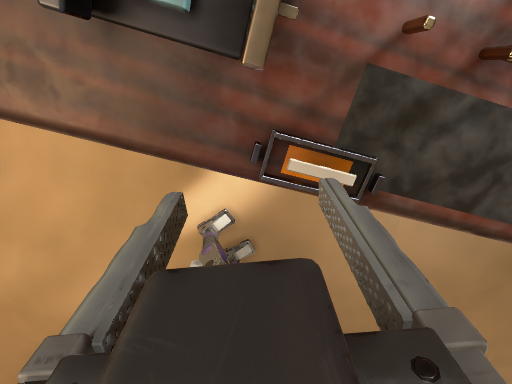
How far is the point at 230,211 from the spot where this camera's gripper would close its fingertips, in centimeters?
117.9

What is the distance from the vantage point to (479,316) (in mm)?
1659

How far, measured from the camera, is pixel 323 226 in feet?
4.533

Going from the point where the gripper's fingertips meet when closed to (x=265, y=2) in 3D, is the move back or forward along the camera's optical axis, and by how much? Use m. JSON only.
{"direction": "forward", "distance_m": 0.099}

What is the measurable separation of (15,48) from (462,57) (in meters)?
0.566

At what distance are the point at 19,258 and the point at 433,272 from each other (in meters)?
2.189

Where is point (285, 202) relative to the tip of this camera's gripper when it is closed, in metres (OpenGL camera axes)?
(0.143, -0.047, -1.154)

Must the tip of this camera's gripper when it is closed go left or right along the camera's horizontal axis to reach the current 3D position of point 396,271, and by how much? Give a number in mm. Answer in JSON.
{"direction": "right", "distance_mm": 47}

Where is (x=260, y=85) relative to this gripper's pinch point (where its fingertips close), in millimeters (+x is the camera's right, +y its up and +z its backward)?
(9, 145, -199)

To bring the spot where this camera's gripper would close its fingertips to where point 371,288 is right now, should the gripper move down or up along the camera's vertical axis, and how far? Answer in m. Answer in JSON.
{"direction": "down", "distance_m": 0.029}

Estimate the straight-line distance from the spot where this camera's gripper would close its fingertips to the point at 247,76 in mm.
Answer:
249

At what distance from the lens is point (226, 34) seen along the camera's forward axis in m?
0.338

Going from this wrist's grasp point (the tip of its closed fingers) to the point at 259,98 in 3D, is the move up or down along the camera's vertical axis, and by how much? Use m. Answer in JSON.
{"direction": "up", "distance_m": 0.130}

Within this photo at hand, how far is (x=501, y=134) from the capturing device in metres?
0.401

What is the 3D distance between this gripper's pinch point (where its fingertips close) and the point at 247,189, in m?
1.124

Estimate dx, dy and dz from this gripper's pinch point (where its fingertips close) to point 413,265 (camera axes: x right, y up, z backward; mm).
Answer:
(54, -21, 78)

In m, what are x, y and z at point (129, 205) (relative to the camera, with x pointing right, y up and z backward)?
(-0.599, -0.064, -1.315)

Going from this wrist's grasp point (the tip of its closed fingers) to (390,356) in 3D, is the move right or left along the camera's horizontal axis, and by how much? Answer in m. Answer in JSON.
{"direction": "right", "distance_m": 0.029}

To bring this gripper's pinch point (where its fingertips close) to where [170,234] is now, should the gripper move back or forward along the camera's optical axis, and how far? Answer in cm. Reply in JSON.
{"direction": "back", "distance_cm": 3.1}

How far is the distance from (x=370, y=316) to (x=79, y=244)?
1.655 meters
